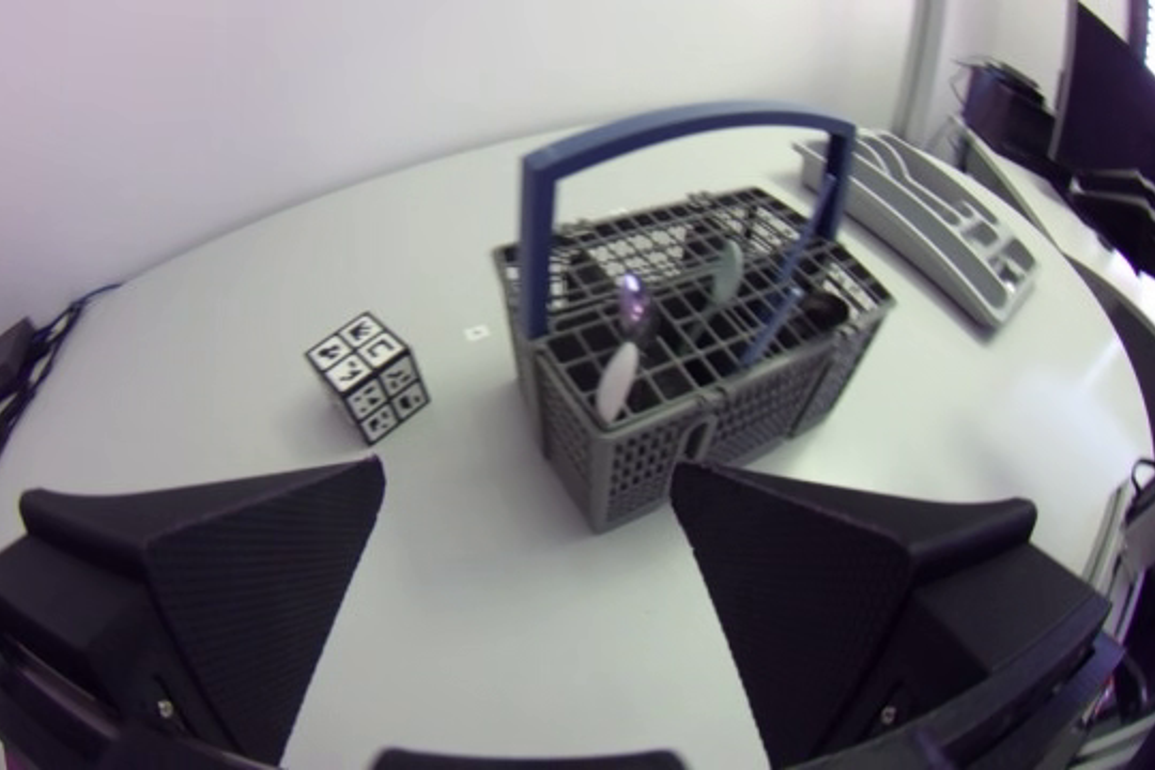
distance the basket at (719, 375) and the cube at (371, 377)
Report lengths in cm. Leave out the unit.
21.4
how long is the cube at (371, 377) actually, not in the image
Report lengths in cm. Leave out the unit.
8.1
